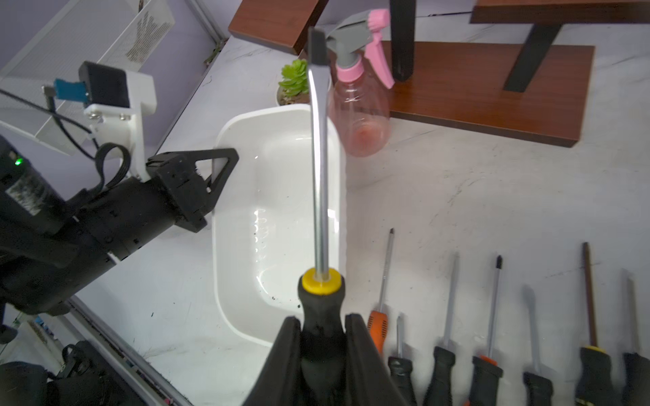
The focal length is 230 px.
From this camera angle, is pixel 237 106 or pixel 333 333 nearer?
pixel 333 333

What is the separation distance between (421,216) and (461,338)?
136 millimetres

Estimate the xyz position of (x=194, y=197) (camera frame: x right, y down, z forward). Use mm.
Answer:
(-125, -1, 225)

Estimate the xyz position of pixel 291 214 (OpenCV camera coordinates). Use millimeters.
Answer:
(-40, 19, 310)

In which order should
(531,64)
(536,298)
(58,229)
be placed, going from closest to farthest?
(58,229), (536,298), (531,64)

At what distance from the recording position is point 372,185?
13.75 inches

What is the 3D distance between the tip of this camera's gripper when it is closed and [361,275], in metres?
0.22

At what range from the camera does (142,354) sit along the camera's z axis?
1.169 ft

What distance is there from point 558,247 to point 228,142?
39.8 cm

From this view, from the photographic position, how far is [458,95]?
0.35m

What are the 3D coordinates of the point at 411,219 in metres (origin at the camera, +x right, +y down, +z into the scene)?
(0.124, 0.025, 0.313)

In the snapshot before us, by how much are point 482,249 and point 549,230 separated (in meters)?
0.07

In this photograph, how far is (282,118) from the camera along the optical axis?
0.840 feet

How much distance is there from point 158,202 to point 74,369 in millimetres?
391

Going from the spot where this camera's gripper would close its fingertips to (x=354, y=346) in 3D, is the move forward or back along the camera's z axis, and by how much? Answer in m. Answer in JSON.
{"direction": "back", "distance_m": 0.019}

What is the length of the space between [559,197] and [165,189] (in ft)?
1.42

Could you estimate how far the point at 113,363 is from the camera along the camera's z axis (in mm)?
364

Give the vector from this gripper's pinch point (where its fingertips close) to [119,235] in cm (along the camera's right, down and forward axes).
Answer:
(-17.2, -2.2, 9.7)

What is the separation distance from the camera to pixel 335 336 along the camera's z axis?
3.26 inches

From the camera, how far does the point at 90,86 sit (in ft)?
0.58

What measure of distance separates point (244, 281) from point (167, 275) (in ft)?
0.62

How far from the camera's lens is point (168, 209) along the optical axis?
0.22 meters

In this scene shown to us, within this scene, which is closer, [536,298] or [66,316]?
[536,298]

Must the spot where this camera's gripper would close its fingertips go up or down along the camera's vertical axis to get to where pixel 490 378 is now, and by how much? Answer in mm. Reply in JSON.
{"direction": "down", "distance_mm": 107}

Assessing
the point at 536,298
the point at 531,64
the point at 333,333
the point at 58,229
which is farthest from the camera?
the point at 531,64

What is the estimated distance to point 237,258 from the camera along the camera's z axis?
30.4cm

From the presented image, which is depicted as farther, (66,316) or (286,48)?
(66,316)
